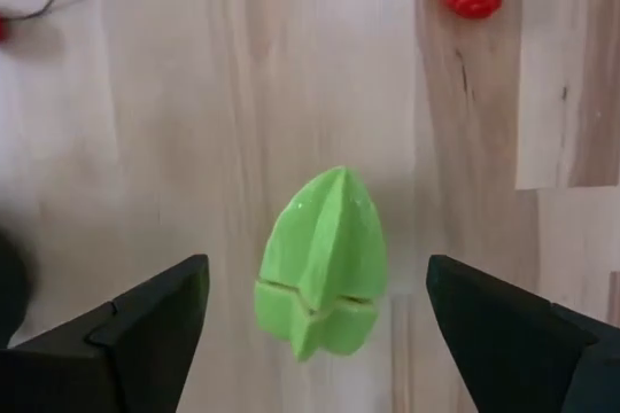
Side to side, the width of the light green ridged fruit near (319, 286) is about 4.8 centimeters.
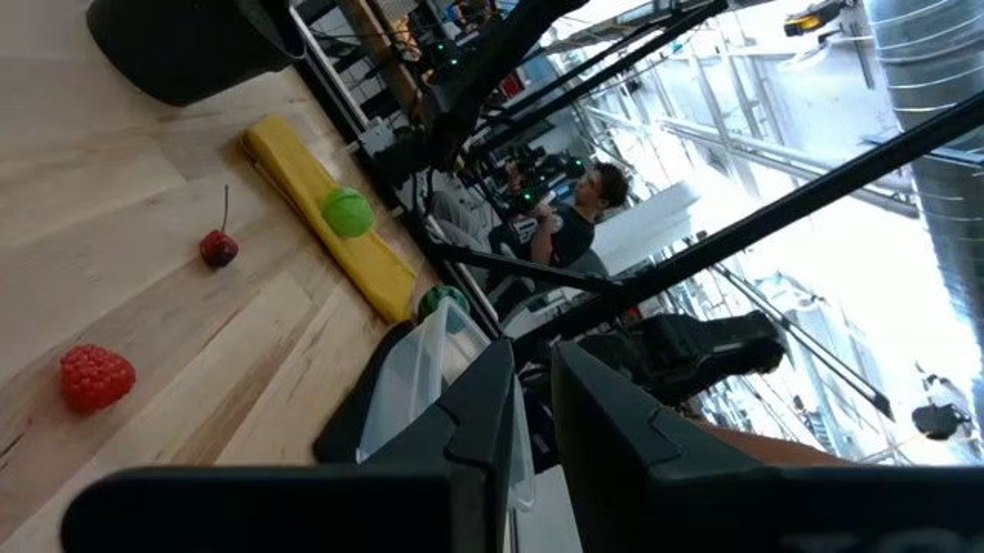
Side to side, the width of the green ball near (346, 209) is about 5.2 centimeters.
